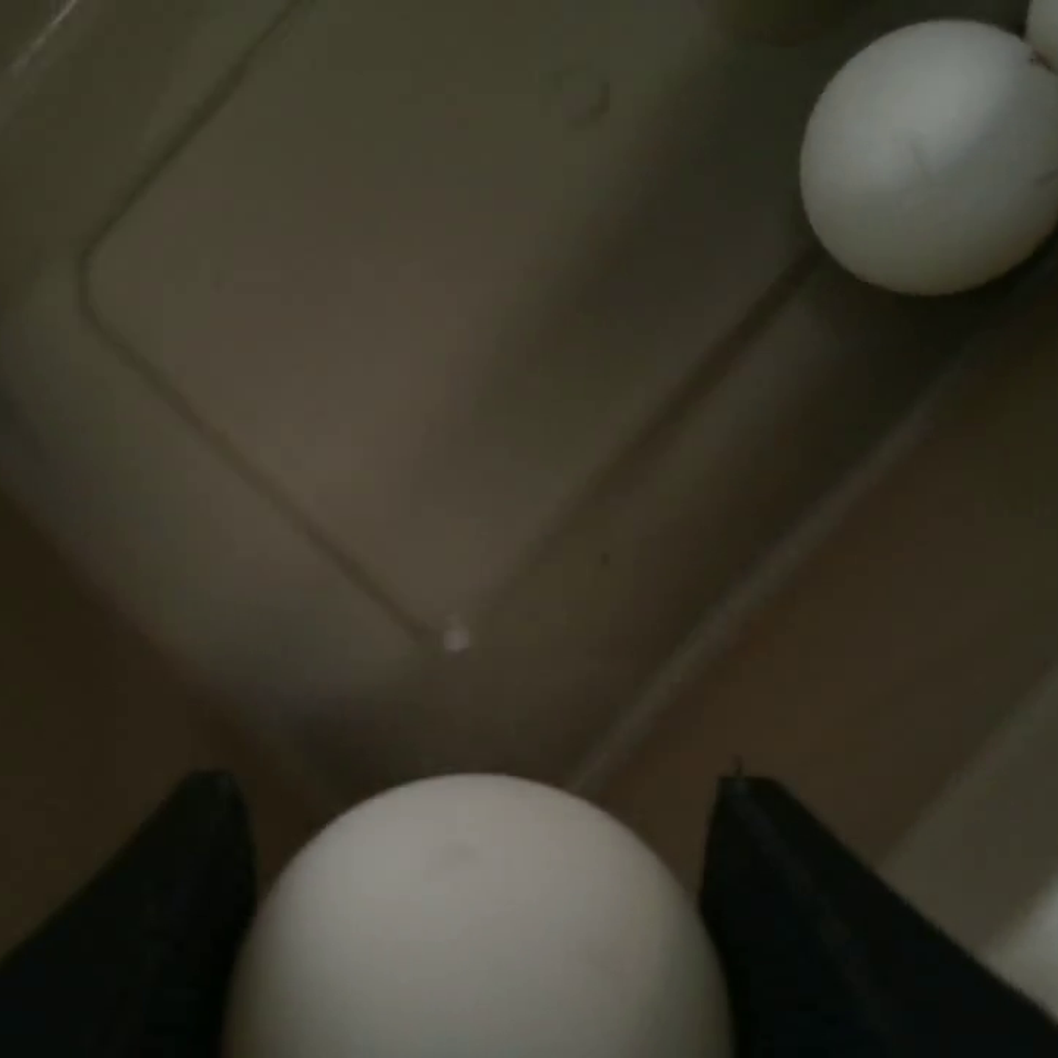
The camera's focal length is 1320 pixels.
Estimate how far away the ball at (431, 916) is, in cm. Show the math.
Actual span ≈ 3.4 cm
Edges: (256, 916), (697, 916)
Span in the image = 697 - 256 = 441 px
Distance from the camera = focal length · actual span / span in the image = 1320 · 3.4 / 441 = 10.2 cm
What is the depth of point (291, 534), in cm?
23.9
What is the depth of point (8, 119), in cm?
24.9
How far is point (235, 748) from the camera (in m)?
0.24
